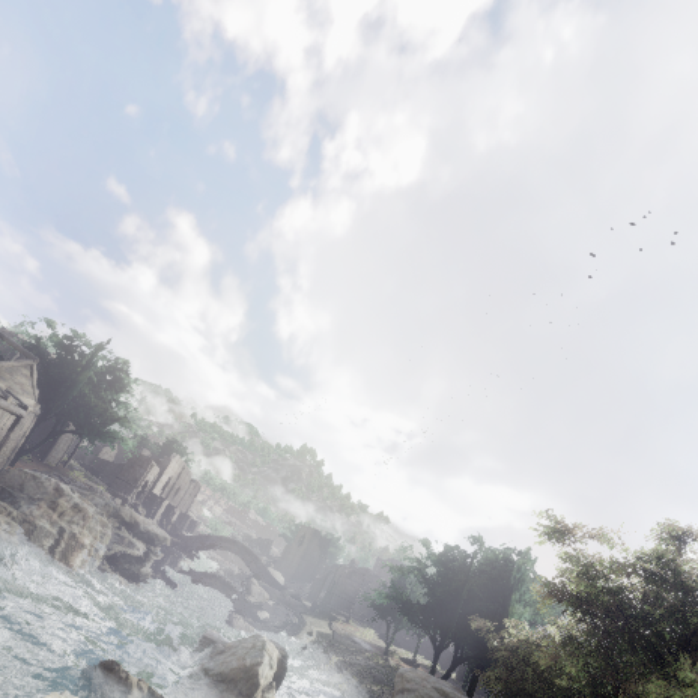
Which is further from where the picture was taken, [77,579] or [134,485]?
[134,485]

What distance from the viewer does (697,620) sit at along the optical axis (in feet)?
43.6

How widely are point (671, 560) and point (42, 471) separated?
48276 millimetres

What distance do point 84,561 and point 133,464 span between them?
1163 inches

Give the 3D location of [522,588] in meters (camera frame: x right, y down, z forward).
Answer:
(11.89, 16.73, 32.01)

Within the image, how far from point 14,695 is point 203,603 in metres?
29.2

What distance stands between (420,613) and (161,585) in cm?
2070

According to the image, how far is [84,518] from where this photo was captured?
102ft

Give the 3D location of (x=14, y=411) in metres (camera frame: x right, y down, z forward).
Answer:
(-22.46, 4.38, 30.98)

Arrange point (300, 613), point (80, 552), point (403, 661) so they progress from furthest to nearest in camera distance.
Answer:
1. point (300, 613)
2. point (403, 661)
3. point (80, 552)

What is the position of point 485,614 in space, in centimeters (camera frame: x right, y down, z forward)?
(971, 1927, 3308)

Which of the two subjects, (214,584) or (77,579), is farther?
(214,584)

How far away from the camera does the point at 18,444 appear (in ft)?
118

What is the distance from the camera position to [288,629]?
42.5 meters

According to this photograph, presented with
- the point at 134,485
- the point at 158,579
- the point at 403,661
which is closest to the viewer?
the point at 158,579

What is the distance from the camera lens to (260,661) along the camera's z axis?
18.0 m

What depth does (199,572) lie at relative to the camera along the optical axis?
5332cm

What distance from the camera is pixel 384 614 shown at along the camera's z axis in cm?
4384

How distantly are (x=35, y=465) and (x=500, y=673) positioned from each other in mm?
44638

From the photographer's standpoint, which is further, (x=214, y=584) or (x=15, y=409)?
(x=214, y=584)

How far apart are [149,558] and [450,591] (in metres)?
26.9

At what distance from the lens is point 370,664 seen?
122 ft

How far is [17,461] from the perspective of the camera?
38.6m
